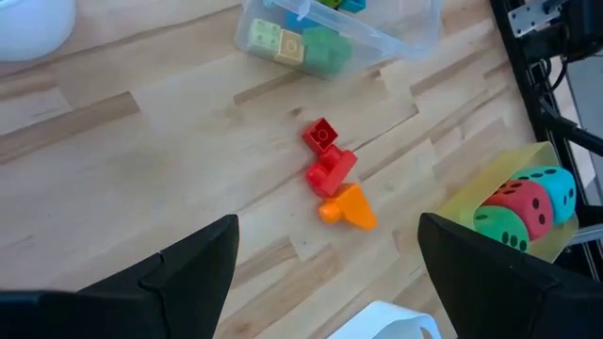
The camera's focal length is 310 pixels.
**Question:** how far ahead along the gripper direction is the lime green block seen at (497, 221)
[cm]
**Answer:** 30.1 cm.

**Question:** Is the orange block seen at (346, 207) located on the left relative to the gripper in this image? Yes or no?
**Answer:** No.

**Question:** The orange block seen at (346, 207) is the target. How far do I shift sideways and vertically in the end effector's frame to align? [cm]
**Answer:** 4.1 cm right, 11.6 cm down.

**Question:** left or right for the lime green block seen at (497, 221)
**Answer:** Right.

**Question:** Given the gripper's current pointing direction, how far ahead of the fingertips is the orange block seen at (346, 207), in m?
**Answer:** 0.247 m.

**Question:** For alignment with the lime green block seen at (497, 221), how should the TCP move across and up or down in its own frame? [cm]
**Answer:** 27.4 cm right, 16.6 cm down.

